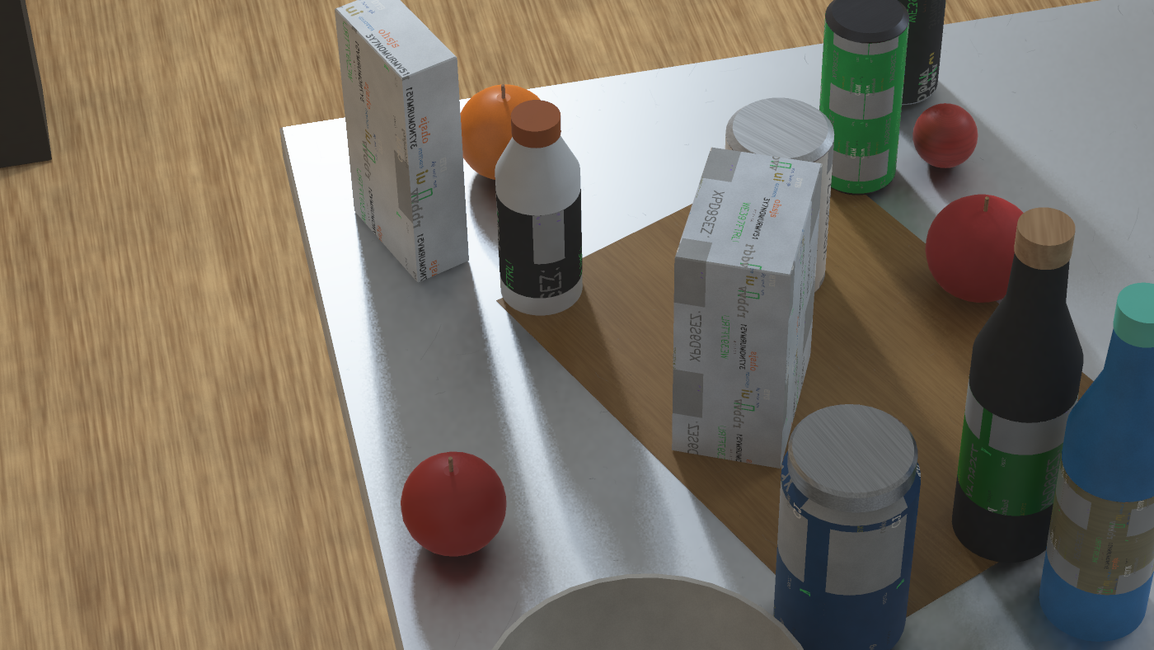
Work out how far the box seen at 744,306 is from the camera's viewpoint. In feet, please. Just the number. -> 4.9
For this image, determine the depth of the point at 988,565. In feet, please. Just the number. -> 5.0
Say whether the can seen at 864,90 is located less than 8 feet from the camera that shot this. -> Yes
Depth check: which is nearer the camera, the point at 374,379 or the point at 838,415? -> point at 838,415
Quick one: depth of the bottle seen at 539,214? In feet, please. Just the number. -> 5.3
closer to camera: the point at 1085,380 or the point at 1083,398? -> point at 1083,398
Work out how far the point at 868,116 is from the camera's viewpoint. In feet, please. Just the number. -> 5.6
